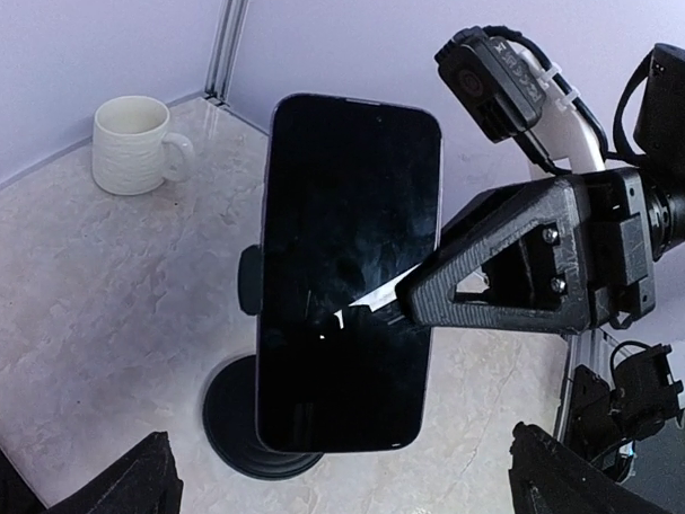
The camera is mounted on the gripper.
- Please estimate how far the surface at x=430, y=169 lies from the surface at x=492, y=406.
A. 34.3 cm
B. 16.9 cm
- A
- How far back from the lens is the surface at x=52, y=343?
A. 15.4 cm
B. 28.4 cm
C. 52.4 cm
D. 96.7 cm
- B
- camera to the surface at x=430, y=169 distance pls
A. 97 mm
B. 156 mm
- B
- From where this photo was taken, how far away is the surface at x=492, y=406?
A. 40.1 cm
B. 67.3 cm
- A
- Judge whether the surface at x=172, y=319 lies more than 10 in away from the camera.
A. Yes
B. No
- A
